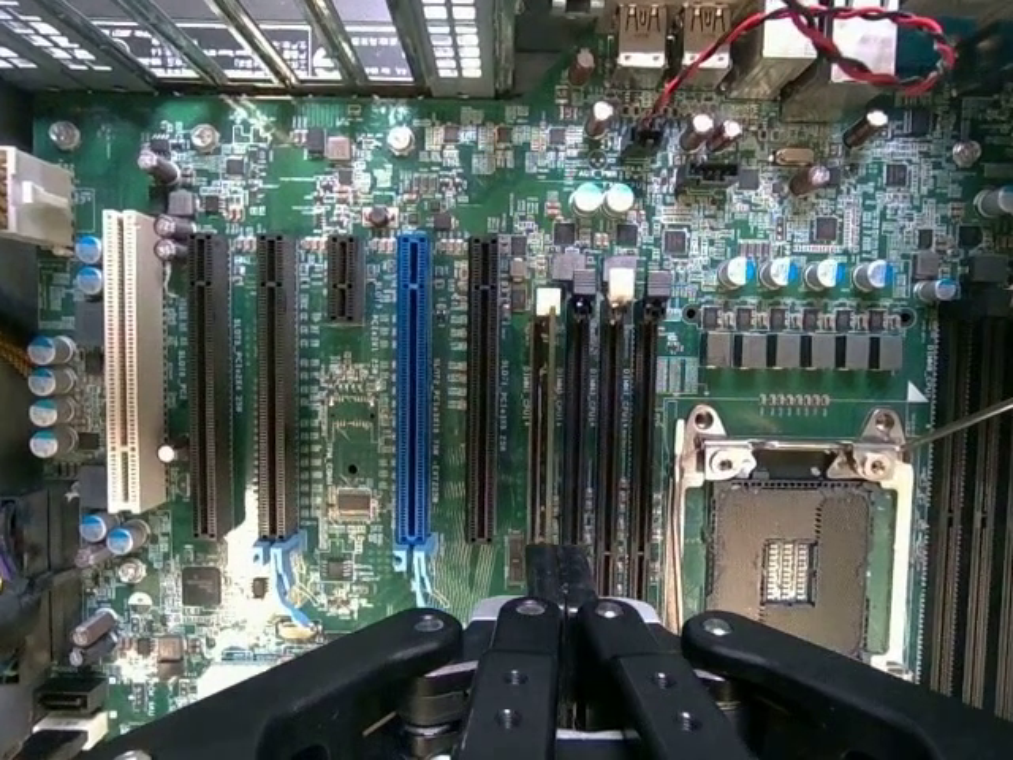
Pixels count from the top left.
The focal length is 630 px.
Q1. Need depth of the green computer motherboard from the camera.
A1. Approximately 17.7 centimetres.

